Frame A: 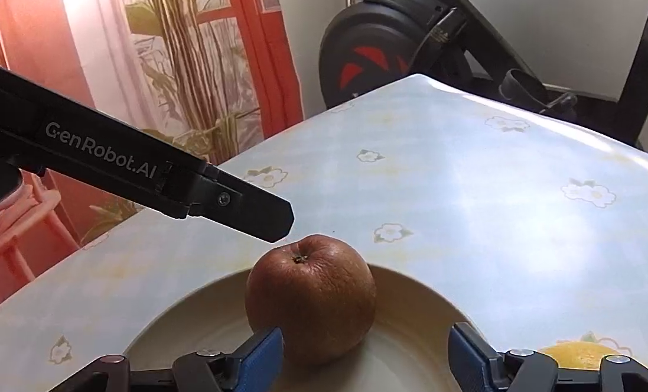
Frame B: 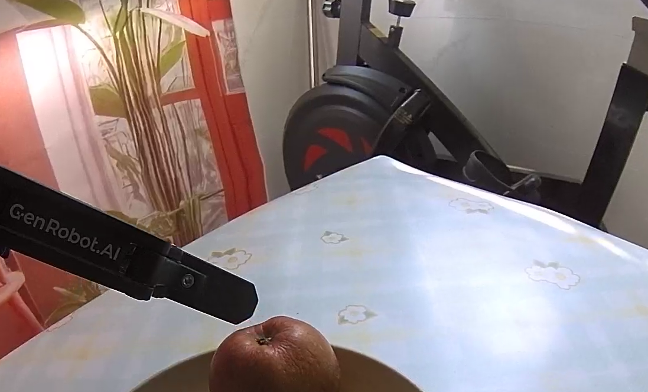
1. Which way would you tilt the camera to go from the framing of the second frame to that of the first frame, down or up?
down
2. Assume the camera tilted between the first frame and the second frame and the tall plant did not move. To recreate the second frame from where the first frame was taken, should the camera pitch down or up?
up
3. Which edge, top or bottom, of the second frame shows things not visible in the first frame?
top
